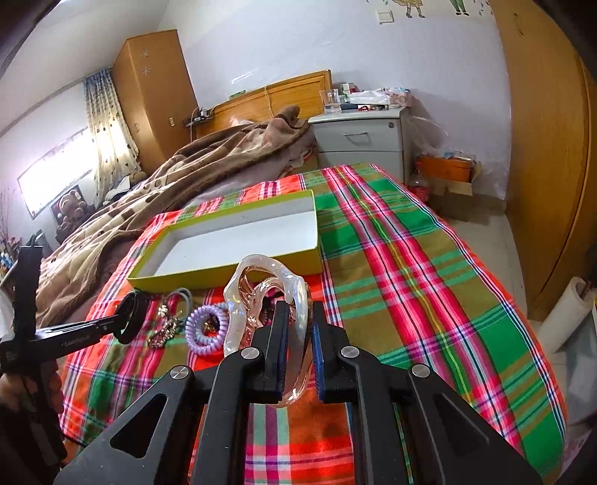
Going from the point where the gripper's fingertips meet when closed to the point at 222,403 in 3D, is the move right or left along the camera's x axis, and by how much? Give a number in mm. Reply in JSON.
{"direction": "left", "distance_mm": 21}

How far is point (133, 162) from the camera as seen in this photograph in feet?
6.516

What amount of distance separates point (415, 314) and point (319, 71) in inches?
54.82

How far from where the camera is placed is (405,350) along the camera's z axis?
14.9 centimetres

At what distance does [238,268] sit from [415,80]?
4.436ft

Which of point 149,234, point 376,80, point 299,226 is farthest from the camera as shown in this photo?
point 376,80

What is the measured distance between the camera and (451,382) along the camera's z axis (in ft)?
0.377

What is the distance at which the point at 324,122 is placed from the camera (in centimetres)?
85.9

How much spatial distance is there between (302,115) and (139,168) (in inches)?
79.48

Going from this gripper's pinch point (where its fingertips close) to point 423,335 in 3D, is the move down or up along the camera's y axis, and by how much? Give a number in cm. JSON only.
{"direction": "down", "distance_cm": 3.1}

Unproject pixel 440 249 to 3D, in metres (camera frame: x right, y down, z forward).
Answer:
(0.160, -0.001, 0.220)

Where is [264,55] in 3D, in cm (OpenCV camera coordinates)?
(-23.9, -143.0, 121.9)

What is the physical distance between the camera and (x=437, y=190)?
37.45 inches

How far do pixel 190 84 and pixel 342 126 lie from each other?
6.148 feet

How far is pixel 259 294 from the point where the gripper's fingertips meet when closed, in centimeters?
2.6

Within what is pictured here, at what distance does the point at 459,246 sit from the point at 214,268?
0.897 ft

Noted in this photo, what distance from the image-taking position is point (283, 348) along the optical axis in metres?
0.081

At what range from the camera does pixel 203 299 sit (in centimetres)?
24.7

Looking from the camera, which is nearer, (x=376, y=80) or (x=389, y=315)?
(x=389, y=315)

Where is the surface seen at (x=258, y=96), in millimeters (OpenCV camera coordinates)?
(-270, -1090, 1341)

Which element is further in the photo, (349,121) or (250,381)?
(349,121)

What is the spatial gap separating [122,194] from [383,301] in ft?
8.354

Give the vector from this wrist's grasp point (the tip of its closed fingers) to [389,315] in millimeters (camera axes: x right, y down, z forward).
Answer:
(78, 19, 52)

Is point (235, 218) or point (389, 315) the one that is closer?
point (389, 315)

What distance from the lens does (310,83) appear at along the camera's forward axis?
110.3 centimetres

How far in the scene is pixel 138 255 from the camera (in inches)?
15.17

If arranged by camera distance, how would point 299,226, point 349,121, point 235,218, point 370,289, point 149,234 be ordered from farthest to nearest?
point 349,121 → point 149,234 → point 235,218 → point 299,226 → point 370,289
